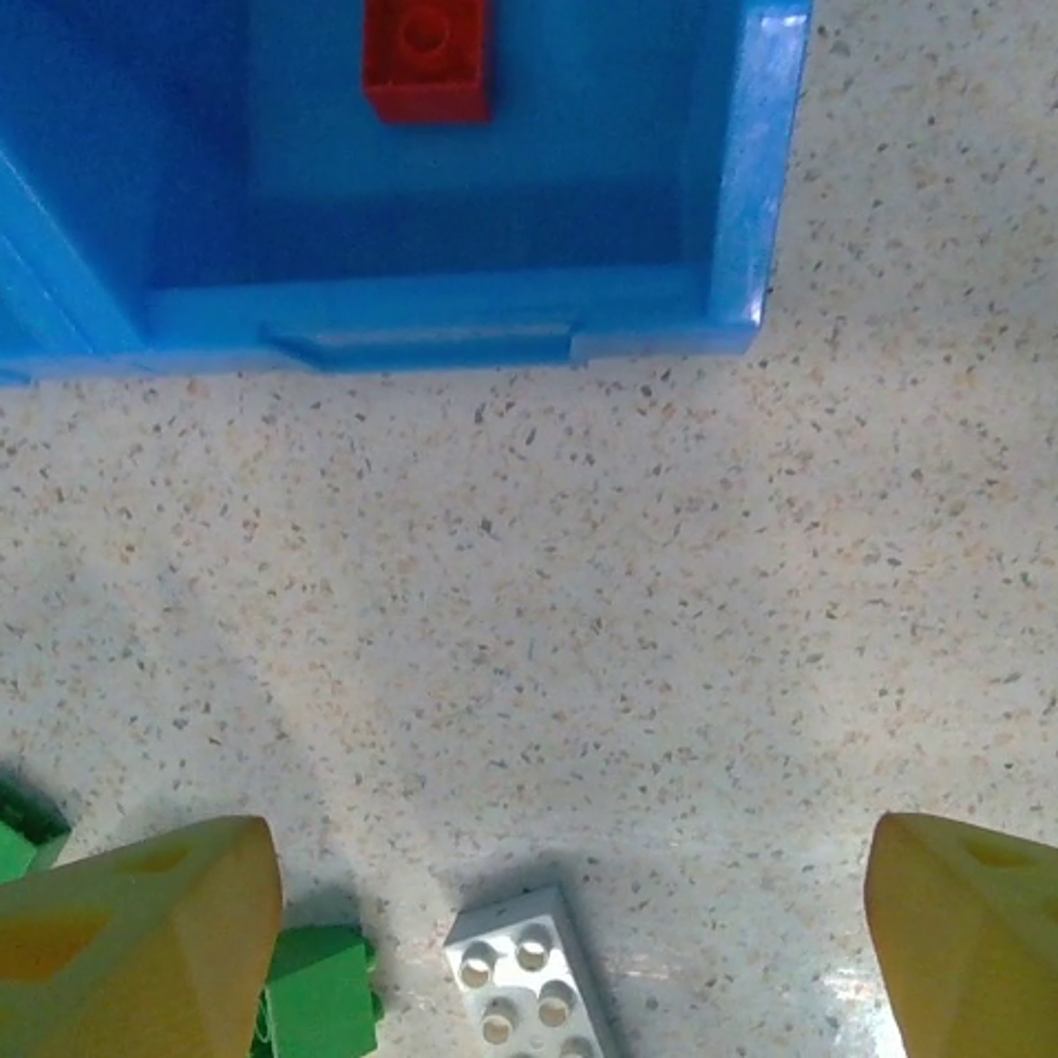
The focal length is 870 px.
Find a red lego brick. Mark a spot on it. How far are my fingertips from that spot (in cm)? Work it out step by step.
Where the fingertips would meet: pixel (570, 860), depth ≈ 9.3 cm
Red lego brick: pixel (425, 45), depth ≈ 22.5 cm
Ahead = object depth - fingertip depth = 22.5 - 9.3 = 13.2 cm
Right of the fingertips ≈ -3.6 cm
Down from the fingertips ≈ -16.4 cm
Distance = sqrt(ahead^2 + right^2 + down^2) = sqrt(13.2^2 + (-3.6)^2 + (-16.4)^2) = 21.4 cm
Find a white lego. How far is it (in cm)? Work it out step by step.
Pixel: (513, 950)
Edges: (467, 1011), (586, 969)
Size in pixels = sqrt((586 - 467)^2 + (1011 - 969)^2) = 126 px
Real size ≈ 3.4 cm
Depth = focal length * real size / size in pixels = 870 * 3.4 / 126 = 23.5 cm
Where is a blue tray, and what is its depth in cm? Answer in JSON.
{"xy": [168, 182], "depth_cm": 20.6}
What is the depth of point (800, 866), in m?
0.241
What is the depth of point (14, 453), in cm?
26.2
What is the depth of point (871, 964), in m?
0.239
